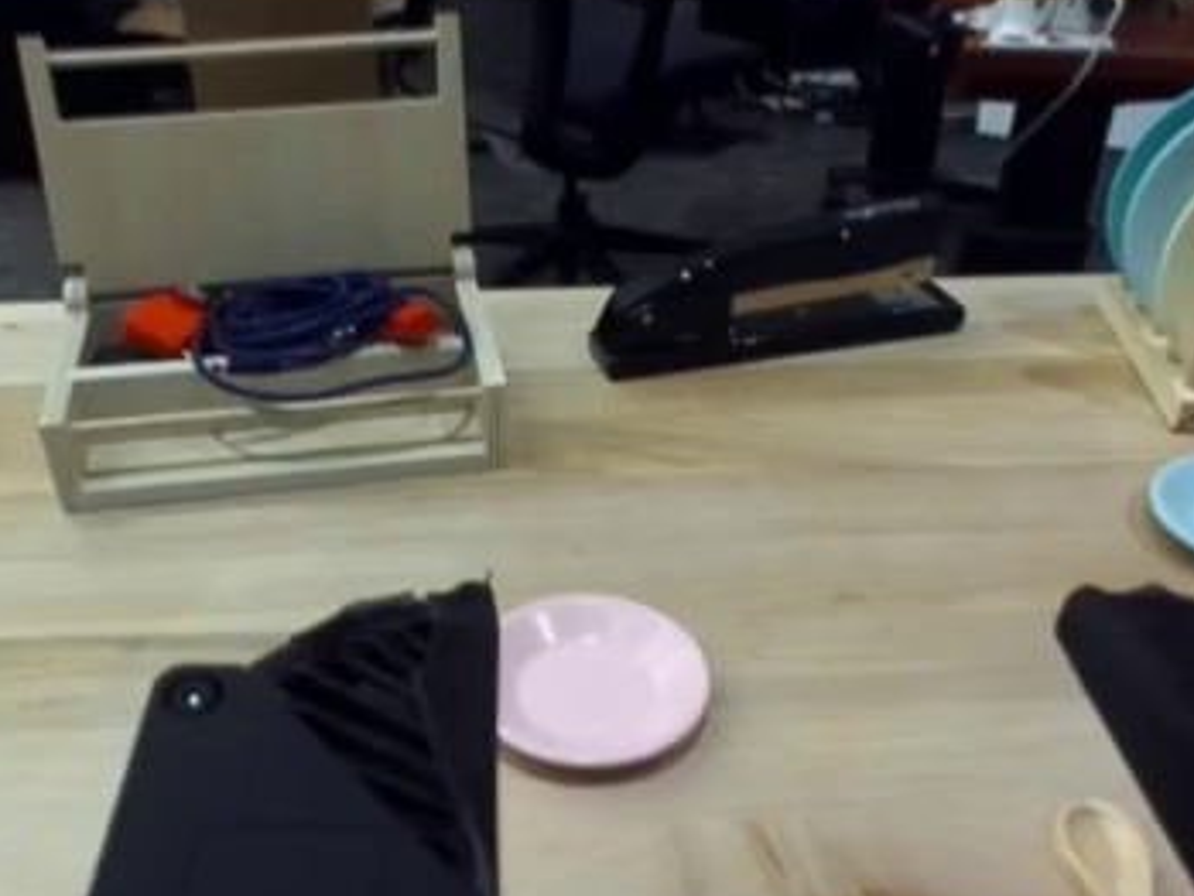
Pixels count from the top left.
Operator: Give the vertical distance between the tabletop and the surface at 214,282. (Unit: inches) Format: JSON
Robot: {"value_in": 1.9}
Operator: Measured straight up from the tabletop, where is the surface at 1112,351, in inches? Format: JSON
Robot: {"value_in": 0.0}
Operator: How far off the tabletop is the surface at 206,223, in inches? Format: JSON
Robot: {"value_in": 2.9}
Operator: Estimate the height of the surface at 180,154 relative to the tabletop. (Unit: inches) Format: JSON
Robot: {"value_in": 4.1}
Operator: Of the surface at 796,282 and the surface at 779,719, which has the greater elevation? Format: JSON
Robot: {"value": "surface at 796,282"}
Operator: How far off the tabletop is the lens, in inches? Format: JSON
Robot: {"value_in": 11.6}
